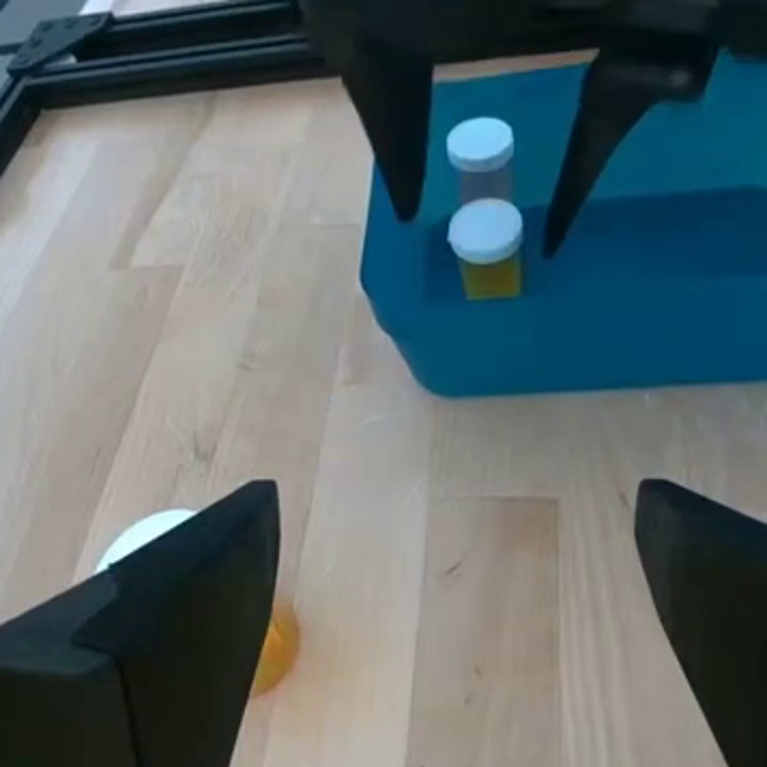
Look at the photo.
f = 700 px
Q: With fingertips that can travel 39 cm in a straight line, would the gripper fail to reach the blue bin at x=763, y=228?
(1) No
(2) Yes
A: (1) No
Q: Which direction should the gripper move sideways to give the cap at x=486, y=224 a wide berth?
(1) right
(2) left
A: (2) left
